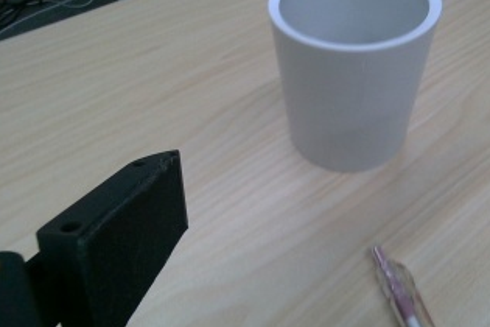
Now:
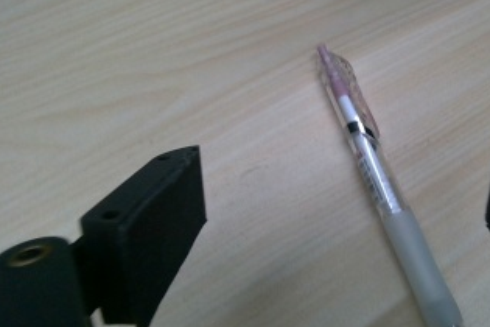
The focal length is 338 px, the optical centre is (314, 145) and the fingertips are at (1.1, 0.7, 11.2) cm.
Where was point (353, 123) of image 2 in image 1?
out of view
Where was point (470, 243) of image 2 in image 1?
out of view
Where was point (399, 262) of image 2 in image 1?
out of view
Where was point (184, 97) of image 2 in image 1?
[251, 317]
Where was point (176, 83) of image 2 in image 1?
[241, 298]
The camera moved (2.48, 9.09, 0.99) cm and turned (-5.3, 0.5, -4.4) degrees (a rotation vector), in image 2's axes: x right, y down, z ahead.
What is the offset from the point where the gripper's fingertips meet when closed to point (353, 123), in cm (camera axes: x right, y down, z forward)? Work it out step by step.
In image 1: out of view, so can't triangulate
Depth by eye ≈ 14.5 cm
Right of the camera = (x - centre x) * depth / focal length = (353 - 314) * 14.5 / 338 = 1.7 cm
Down from the camera = (y - centre y) * depth / focal length = (123 - 145) * 14.5 / 338 = -0.9 cm
From the fingertips = (right, down, depth) - fingertips = (1.7, -0.9, 14.5) - (1.1, 0.7, 11.2) = (0.6, -1.6, 3.3) cm
Between the fingers? no
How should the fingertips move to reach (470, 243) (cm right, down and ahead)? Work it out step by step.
In image 1: out of view, so can't triangulate
Depth by eye ≈ 12.6 cm
Right of the camera = (x - centre x) * depth / focal length = (470 - 314) * 12.6 / 338 = 5.8 cm
Down from the camera = (y - centre y) * depth / focal length = (243 - 145) * 12.6 / 338 = 3.7 cm
From the fingertips = (right, down, depth) - fingertips = (5.8, 3.7, 12.6) - (1.1, 0.7, 11.2) = (4.7, 3.0, 1.4) cm
Between the fingers? no
